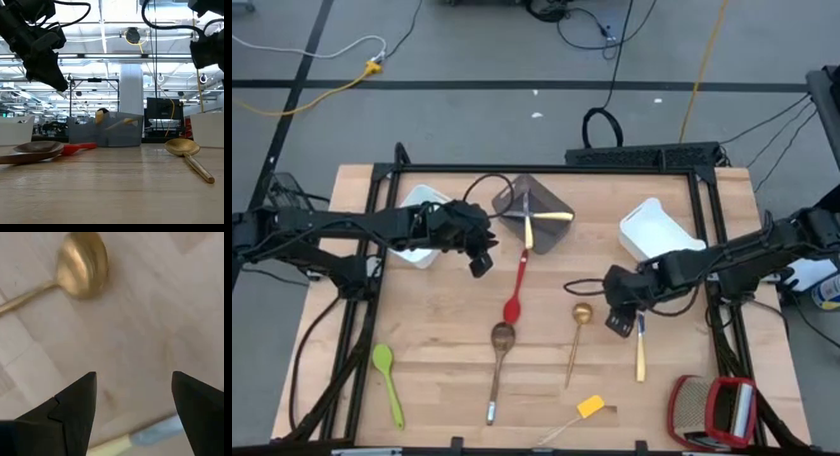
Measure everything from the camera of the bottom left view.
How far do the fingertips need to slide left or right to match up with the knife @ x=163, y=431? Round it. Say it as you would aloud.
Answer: Right: three centimetres.
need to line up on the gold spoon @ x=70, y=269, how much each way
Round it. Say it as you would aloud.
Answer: Left: five centimetres, then up: six centimetres.
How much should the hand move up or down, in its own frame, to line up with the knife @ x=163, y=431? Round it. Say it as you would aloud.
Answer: Down: eight centimetres.
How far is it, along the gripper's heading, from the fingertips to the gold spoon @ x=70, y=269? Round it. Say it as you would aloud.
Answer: Seven centimetres.
